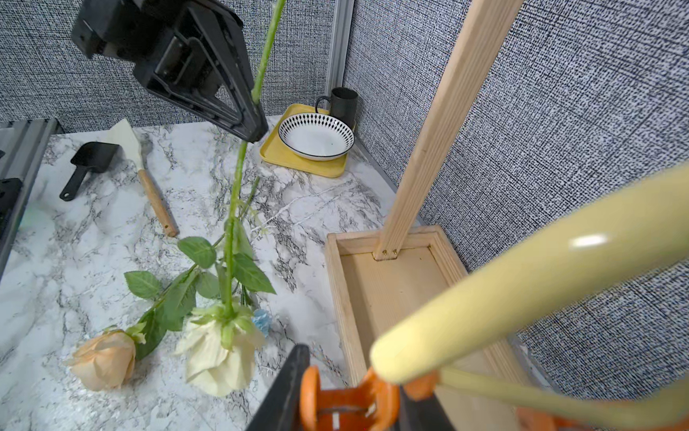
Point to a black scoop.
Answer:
(86, 163)

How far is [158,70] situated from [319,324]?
0.366 metres

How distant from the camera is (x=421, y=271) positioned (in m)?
0.516

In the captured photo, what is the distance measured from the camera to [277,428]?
0.063 meters

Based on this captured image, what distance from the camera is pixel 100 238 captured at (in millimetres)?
465

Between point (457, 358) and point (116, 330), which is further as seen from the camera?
point (116, 330)

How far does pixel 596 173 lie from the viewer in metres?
0.345

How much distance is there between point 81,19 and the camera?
0.148 meters

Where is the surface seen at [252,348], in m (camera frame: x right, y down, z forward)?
(-0.080, 0.108, 0.236)

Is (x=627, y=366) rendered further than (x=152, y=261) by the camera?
No

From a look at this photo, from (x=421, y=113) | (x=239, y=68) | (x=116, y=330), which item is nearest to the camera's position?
(x=239, y=68)

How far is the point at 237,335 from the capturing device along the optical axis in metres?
0.225

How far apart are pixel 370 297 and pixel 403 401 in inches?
15.90

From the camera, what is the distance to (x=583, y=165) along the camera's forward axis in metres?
0.355

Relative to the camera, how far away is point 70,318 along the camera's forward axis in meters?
0.379

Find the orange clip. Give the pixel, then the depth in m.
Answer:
(348,409), 0.082 m

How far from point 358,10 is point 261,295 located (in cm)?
73.2

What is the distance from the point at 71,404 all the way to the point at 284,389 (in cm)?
42.4

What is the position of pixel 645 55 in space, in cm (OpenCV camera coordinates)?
(33.4, -16.5, 28.3)
